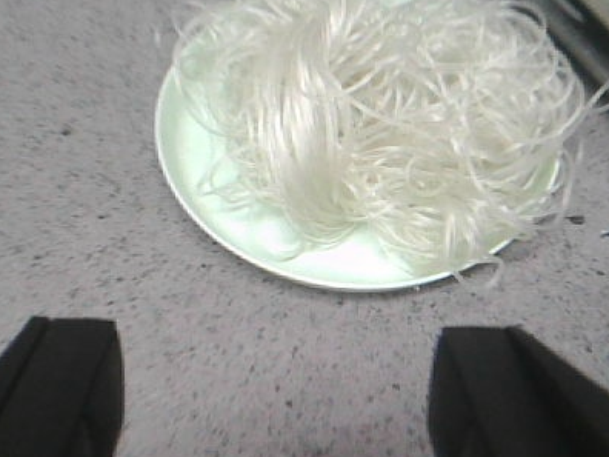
Query: Guess how far pixel x=306, y=333 is from the lens. I need it in centimetres.
Result: Roughly 30.6 cm from the viewpoint.
Query: Tell me the distance from the viewpoint to pixel x=171, y=291. I need it in centimetres.
Result: It's 31.5 cm away.
Query: Estimate the camera's range to pixel x=280, y=273. I need it in centimetres.
Result: Approximately 29.6 cm.
Query: how far away is pixel x=539, y=162 from the camera in this shot
I need it in centimetres.
Result: Close to 31.6 cm.
Query: How far is pixel x=400, y=34 from me, looking through this camera? I need it in centimetres.
Result: Somewhere near 29.3 cm.
Query: Depth estimate for pixel x=226, y=145, please. I need it in centimetres.
Result: Its depth is about 34.2 cm.
